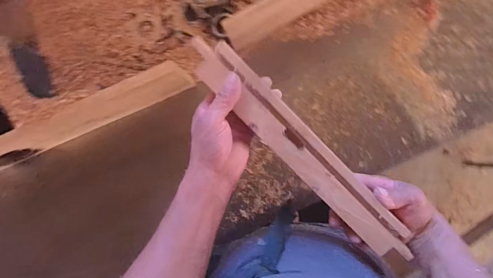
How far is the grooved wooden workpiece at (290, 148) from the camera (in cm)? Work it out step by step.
Edge pixels: (192, 38), (407, 260)
Real size: about 39.6 cm
Apparent size = sqrt((407 - 192)^2 + (260 - 38)^2) = 309 px
Focal length: about 310 px
Distance = focal length * real size / apparent size = 310 * 39.6 / 309 = 39.7 cm
